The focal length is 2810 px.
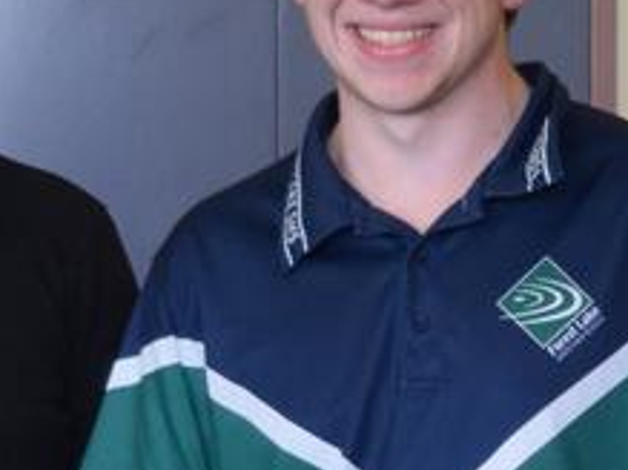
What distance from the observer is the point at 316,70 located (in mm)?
4401

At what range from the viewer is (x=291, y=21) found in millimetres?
4402

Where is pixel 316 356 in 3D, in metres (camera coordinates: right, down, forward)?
(0.00, 0.10, 2.41)

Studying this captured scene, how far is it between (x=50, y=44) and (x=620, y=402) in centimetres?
218

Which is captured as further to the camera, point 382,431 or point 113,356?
point 113,356

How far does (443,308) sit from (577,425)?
0.15 meters

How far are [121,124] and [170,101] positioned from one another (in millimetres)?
84

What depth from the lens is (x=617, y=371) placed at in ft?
7.72

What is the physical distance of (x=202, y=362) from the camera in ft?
8.12

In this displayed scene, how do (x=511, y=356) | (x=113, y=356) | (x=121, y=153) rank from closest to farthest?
1. (x=511, y=356)
2. (x=113, y=356)
3. (x=121, y=153)

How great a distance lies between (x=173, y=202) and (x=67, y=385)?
1.66 m

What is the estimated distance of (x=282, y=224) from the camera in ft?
8.16

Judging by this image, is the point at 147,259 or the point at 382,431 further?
the point at 147,259

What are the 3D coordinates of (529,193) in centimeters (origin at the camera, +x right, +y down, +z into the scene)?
(18, -4, 241)

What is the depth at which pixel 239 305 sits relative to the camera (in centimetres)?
247

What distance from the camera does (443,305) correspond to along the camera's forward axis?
93.7 inches

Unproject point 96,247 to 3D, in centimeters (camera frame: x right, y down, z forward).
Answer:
(-22, 1, 284)

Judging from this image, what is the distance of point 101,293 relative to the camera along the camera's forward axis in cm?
282

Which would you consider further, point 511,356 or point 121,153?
point 121,153

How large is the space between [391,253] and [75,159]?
203cm

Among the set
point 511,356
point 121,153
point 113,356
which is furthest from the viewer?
point 121,153

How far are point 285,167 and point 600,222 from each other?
31 cm

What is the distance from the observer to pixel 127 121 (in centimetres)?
440
